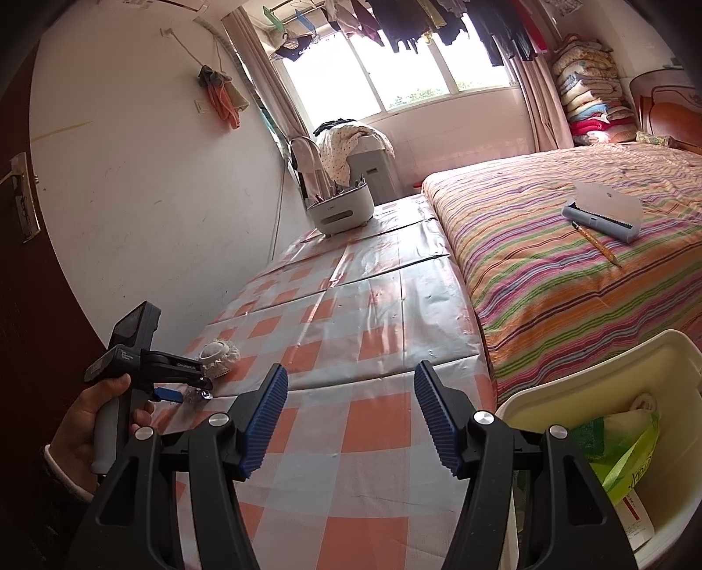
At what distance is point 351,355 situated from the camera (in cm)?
29.9

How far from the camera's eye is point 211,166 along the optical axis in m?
0.95

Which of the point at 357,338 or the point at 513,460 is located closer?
the point at 513,460

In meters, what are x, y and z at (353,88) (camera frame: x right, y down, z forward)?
(0.023, -2.093, 2.092)

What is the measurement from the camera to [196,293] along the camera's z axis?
0.80 meters

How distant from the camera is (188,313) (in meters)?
0.75

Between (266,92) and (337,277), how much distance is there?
167.2 cm

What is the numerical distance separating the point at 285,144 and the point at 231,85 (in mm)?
640

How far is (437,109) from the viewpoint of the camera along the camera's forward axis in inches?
81.79

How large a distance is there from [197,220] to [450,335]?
95.4cm

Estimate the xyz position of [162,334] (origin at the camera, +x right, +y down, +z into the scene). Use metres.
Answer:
(-0.551, 0.105, 0.647)

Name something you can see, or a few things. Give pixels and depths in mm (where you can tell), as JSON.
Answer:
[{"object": "green-and-white bag", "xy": [622, 443]}, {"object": "dark door", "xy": [22, 307]}, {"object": "striped bed", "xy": [570, 262], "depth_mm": 257}, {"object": "pencil case", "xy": [601, 215]}, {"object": "pincushion", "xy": [219, 356], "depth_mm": 360}, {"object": "cream bin", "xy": [583, 386]}]

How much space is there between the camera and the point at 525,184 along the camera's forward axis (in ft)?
1.94

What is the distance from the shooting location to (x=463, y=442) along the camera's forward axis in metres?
0.07

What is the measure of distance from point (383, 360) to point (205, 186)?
1029 millimetres

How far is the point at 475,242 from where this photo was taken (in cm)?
44.9

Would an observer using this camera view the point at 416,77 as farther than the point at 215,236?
Yes

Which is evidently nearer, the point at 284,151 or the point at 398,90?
the point at 284,151
